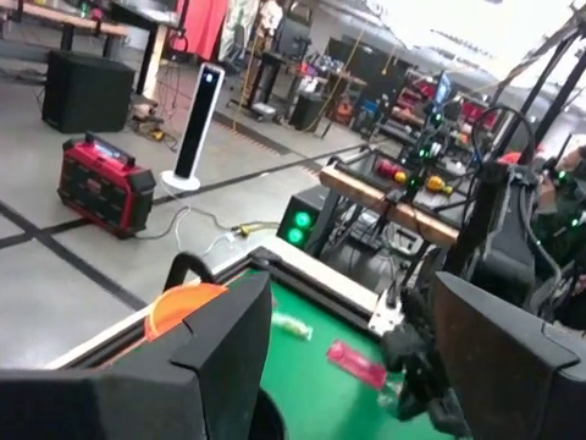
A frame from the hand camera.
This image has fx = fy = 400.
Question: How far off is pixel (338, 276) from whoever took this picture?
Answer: 95 centimetres from the camera.

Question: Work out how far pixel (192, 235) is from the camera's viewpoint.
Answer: The depth is 260 centimetres.

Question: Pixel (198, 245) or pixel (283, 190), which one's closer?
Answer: The nearer one is pixel (198, 245).

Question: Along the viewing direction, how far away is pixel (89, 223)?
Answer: Maybe 233 centimetres.

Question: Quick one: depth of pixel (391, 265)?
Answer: It's about 283 centimetres away.

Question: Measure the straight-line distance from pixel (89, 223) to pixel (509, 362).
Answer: Looks like 256 centimetres.

